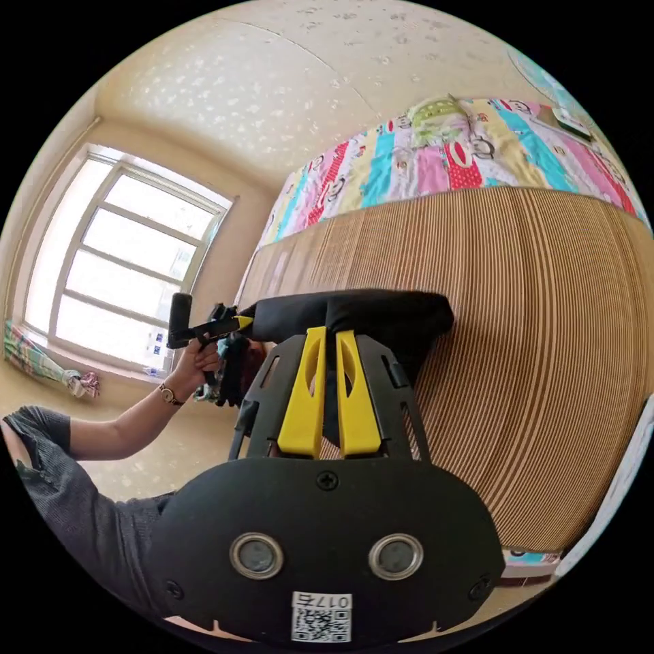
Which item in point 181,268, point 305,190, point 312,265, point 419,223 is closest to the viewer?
point 419,223

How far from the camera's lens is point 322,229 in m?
0.704

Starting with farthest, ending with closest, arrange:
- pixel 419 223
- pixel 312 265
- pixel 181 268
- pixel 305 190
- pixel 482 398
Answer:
1. pixel 181 268
2. pixel 305 190
3. pixel 312 265
4. pixel 419 223
5. pixel 482 398

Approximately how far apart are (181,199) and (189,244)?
18.62 inches

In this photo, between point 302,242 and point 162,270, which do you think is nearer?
point 302,242

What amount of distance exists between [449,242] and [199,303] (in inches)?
69.50

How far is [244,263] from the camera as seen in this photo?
1595mm

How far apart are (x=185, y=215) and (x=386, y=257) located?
74.28 inches

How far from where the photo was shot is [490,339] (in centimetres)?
26.9

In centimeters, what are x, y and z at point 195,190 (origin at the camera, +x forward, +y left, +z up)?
(118.6, 119.8, 129.6)

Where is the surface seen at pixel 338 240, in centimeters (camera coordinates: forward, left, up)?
(62.0, -4.2, 32.5)

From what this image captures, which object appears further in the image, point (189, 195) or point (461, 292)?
point (189, 195)

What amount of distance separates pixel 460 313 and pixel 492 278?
0.100 meters

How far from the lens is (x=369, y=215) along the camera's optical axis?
0.548m

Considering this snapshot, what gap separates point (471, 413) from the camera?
0.858 ft

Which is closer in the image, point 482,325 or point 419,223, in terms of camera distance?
point 482,325

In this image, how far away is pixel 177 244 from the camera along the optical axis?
4.206 ft

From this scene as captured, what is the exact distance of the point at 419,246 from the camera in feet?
1.348

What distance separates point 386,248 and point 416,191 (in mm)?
239

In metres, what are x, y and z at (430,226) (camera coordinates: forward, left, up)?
(0.401, -0.264, 0.273)

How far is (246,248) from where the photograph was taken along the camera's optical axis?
5.142ft

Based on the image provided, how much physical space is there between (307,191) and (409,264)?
0.890 meters

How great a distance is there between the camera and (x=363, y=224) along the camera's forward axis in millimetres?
556
